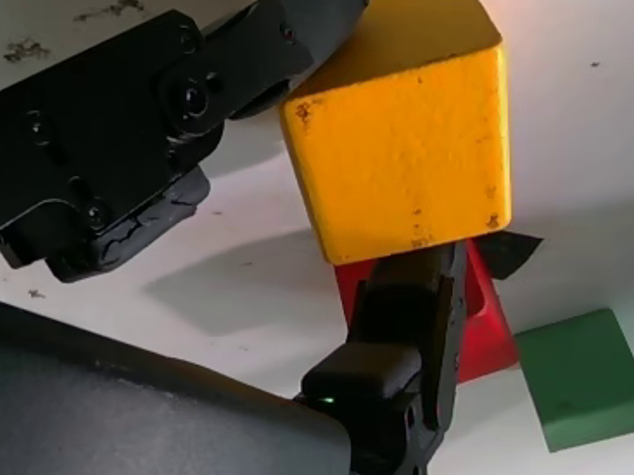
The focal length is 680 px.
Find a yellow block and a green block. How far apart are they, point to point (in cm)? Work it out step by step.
Yellow block: at (396, 133), depth: about 12.2 cm
Green block: at (588, 391), depth: about 29.6 cm
Difference across the image: about 13.7 cm
Depth difference = 29.6 - 12.2 = 17.4 cm
Straight-line distance = sqrt(difference across the image^2 + depth difference^2) = sqrt(13.7^2 + 17.4^2) = 22.1 cm
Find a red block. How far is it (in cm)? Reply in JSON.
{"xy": [489, 349], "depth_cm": 22.6}
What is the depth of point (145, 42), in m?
0.090
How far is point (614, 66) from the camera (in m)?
0.194
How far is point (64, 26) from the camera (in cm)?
16.2
